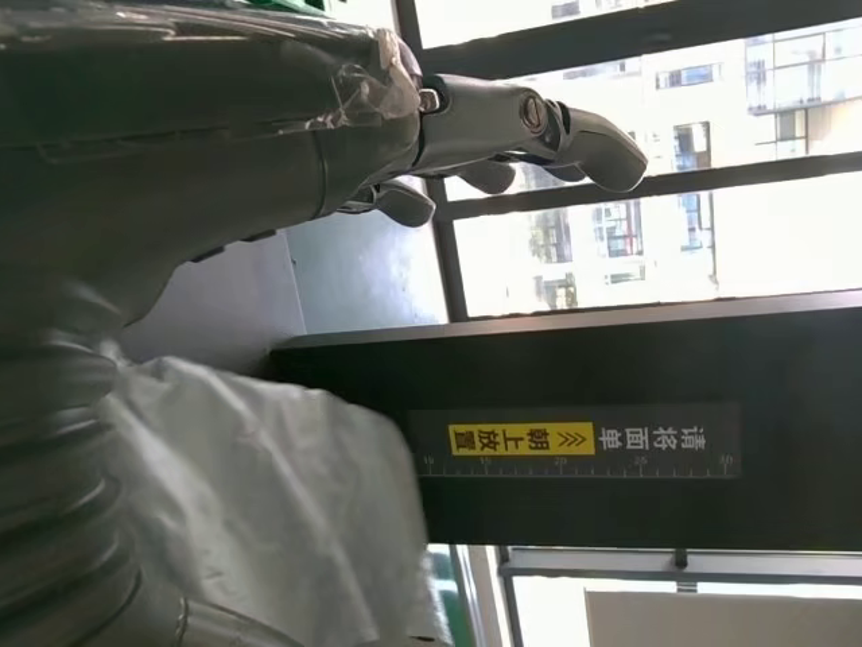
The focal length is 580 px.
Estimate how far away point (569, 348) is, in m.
0.35
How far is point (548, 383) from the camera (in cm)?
35.6
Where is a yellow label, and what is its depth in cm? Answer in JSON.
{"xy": [484, 438], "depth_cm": 37.4}
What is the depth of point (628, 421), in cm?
34.9
